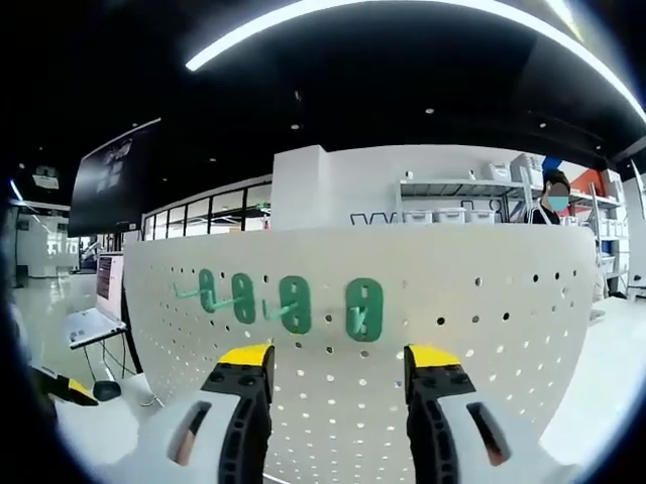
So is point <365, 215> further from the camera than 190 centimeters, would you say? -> Yes
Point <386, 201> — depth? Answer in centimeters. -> 256.5 centimeters
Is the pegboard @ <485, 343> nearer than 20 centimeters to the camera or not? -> Yes
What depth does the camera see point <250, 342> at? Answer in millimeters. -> 167 millimeters
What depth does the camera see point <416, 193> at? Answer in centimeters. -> 227.8 centimeters
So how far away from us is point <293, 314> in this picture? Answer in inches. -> 6.1 inches
